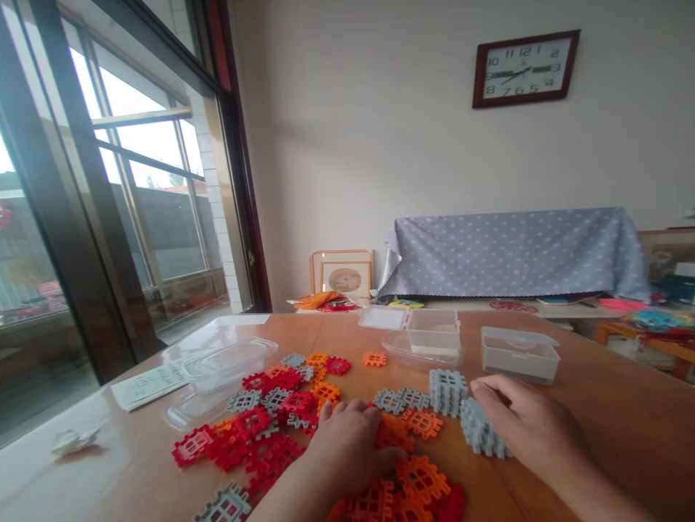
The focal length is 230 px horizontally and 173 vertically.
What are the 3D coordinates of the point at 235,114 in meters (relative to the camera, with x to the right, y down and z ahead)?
(-0.642, -1.103, 1.328)

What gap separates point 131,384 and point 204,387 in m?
0.201

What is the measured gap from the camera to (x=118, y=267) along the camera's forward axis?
707 mm

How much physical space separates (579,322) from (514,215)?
3.960ft

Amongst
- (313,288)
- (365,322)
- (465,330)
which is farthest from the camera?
(313,288)

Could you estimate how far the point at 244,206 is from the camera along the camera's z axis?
1.494 m

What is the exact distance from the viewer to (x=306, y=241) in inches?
75.14

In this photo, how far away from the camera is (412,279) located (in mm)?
1580

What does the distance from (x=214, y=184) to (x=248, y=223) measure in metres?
0.396

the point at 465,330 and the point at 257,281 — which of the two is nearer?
the point at 465,330

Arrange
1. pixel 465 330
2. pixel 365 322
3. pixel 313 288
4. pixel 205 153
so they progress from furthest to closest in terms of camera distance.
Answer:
pixel 313 288
pixel 205 153
pixel 465 330
pixel 365 322

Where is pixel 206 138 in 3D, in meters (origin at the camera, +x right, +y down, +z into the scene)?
(-0.874, -1.003, 1.419)

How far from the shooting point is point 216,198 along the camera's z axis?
1523 mm

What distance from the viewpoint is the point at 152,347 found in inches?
32.14

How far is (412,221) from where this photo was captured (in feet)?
4.869

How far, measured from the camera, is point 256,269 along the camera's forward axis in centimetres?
161.3

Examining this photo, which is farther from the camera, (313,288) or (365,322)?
(313,288)

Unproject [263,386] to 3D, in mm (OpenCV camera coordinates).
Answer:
(-175, 345, 456)

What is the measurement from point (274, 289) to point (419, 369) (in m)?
1.634

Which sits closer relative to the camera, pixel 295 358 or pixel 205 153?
pixel 295 358

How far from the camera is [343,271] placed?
71.72 inches

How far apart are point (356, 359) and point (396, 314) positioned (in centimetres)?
18.6

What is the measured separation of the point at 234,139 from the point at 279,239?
0.904 m
